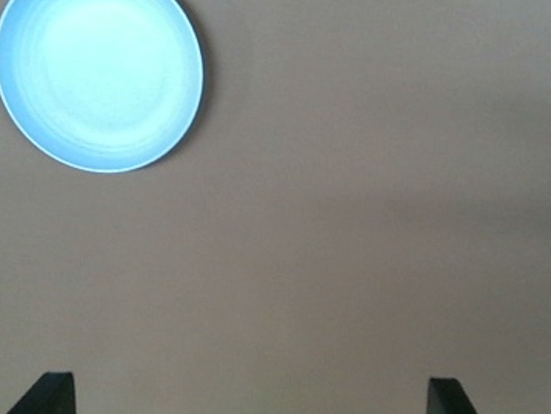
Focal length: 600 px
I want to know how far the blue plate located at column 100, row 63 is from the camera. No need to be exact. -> 576 millimeters or so.
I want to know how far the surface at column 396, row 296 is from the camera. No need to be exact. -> 643 millimeters or so.
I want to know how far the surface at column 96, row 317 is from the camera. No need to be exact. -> 674 millimeters or so.
